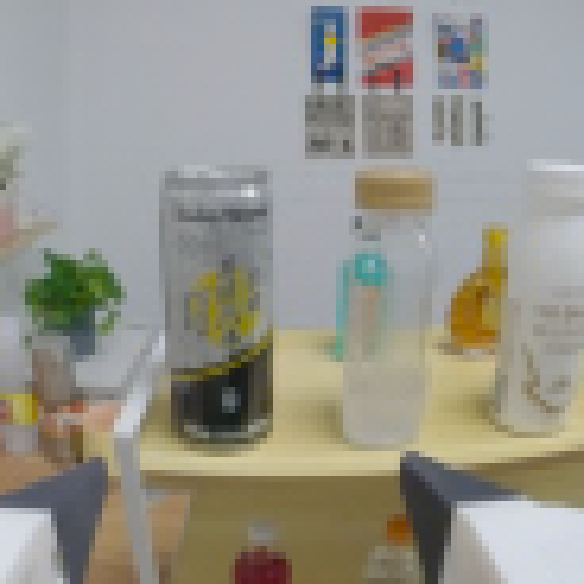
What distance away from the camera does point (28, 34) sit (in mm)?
1539

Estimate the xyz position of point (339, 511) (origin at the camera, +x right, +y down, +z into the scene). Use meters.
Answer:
(0.046, 0.203, 0.482)

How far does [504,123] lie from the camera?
1.993 m

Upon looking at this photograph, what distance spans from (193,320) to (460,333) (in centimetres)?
22.0

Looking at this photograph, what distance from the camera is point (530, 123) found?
1.995 m

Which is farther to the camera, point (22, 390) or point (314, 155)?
point (314, 155)

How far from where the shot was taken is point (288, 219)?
2.094 meters

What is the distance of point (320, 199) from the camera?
2.073 meters

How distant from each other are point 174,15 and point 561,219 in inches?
77.06

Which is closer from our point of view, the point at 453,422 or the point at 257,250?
the point at 257,250

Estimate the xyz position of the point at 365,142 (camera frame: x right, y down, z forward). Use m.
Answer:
(0.279, -0.548, 2.008)

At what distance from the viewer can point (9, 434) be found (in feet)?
2.469

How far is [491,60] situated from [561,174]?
1.967 metres

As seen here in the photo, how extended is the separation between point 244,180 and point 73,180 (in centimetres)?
201.2

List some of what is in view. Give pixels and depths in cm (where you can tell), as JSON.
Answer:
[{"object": "small clear bottle", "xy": [384, 574]}, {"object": "pale yellow wooden counter", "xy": [485, 415], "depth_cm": 31.9}, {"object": "amber bottle", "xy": [479, 295], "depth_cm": 38.6}, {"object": "pale cap", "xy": [396, 193], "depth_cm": 25.0}, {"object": "potted green plant", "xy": [73, 301], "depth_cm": 142.0}, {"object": "small red bottle", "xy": [263, 580], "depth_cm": 32.8}]

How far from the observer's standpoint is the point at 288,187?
205.7 centimetres

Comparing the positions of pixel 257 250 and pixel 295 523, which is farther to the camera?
pixel 295 523

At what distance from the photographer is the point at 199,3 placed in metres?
1.837
